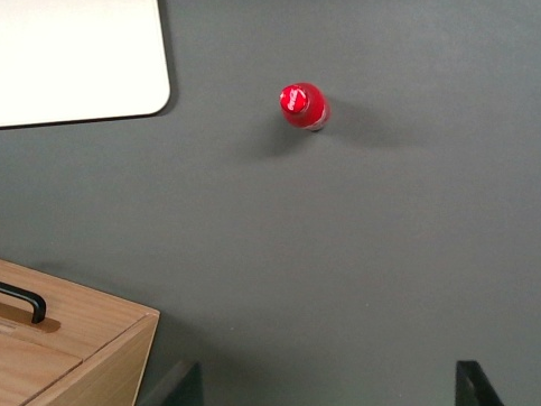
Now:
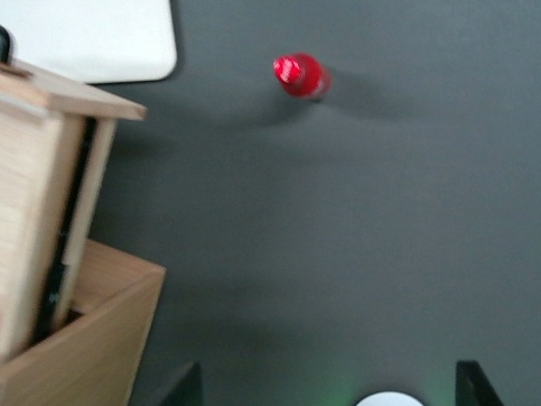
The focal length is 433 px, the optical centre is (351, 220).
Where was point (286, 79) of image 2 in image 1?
[292, 108]
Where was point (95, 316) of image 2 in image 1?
[88, 368]
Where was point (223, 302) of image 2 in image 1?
[223, 344]
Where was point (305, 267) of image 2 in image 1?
[309, 303]
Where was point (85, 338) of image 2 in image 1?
[77, 393]
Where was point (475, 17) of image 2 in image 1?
[472, 44]
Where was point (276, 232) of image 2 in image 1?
[277, 268]
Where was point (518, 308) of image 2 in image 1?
[530, 335]
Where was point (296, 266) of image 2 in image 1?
[299, 302]
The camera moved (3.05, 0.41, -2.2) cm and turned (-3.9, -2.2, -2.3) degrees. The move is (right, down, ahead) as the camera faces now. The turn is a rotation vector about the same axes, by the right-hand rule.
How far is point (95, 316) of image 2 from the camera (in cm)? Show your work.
Same point in image 1: (88, 368)
Lens distortion: small
With the camera's turn undone = (88, 368) rotated by (3.9, 2.2, 2.3) degrees = (110, 323)
Shift in x = 110 - 95 = 15 px
Pixels from centre = 110 - 351 = -241 px
Depth = (focal length * move right - pixels from centre * move ahead) / shift = (433 * 3.05 - (-241) * (-2.2)) / 15 = (1320.65 - 530.2) / 15 = 790.45 / 15 = 52.7 cm
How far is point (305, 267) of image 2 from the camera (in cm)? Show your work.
Same point in image 1: (309, 303)
Lens distortion: small
With the camera's turn undone = (309, 303) rotated by (3.9, 2.2, 2.3) degrees = (323, 271)
Shift in x = 323 - 305 = 18 px
Pixels from centre = 323 - 351 = -28 px
Depth = (focal length * move right - pixels from centre * move ahead) / shift = (433 * 3.05 - (-28) * (-2.2)) / 18 = (1320.65 - 61.6) / 18 = 1259.05 / 18 = 69.9 cm
